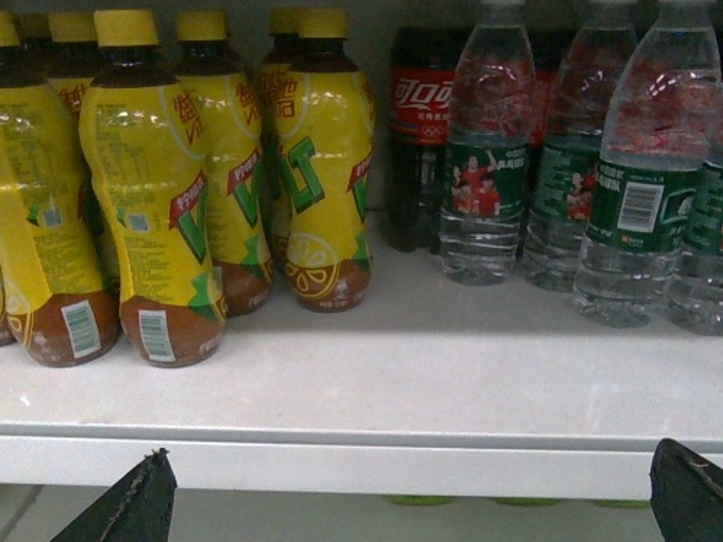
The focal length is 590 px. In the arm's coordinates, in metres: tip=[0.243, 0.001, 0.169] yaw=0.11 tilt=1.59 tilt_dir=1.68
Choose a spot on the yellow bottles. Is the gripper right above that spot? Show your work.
Yellow bottles: at (157, 187)
Spot straight below the gripper: below the picture
Gap right in the picture ≈ -0.115 m
Gap up in the picture ≈ 0.249 m
Picture right, in the arm's axes = (cos(yaw), sin(yaw)) = (cos(0.11), sin(0.11)) = (0.994, 0.110)
Picture up, in the arm's axes = (-sin(yaw), cos(yaw)) = (-0.110, 0.994)
Move = gap right × picture right + gap up × picture up = -0.115 × (0.994, 0.110) + 0.249 × (-0.110, 0.994) = (-0.142, 0.235) m
Target = tip + move = (0.243, 0.001) + (-0.142, 0.235) = (0.101, 0.236) m
Length of the move = √((-0.142)² + 0.235²) = 0.275 m
Lined up (within 0.02 m)? 0.275 ≥ 0.02, so no
